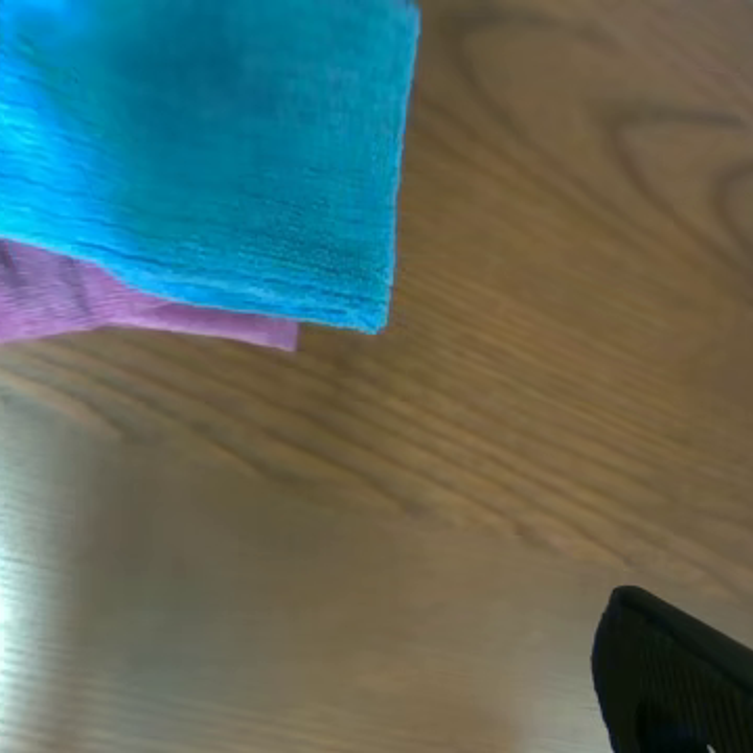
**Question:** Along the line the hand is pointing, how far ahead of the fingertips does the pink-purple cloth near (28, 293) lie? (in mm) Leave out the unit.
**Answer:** 162

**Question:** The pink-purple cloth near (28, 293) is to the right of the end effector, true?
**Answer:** no

